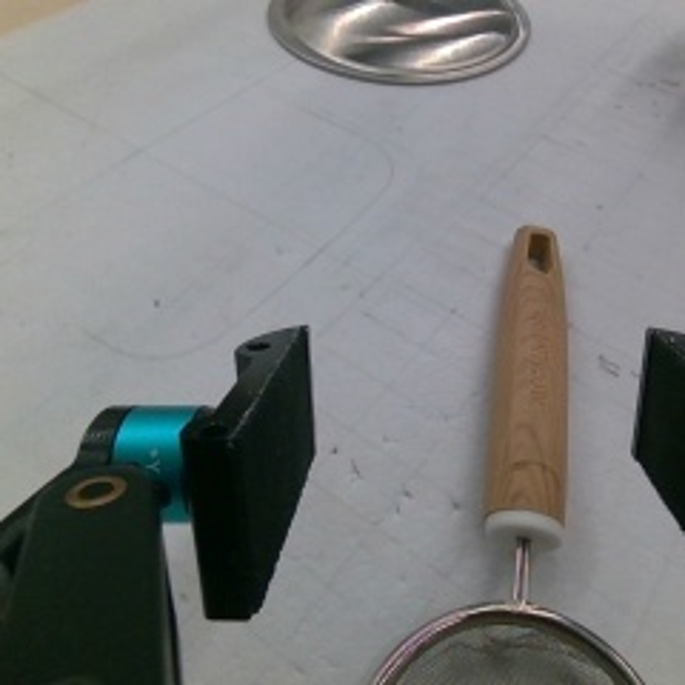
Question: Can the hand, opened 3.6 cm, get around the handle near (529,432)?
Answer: Yep

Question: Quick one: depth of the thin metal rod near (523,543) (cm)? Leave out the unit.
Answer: 15.9

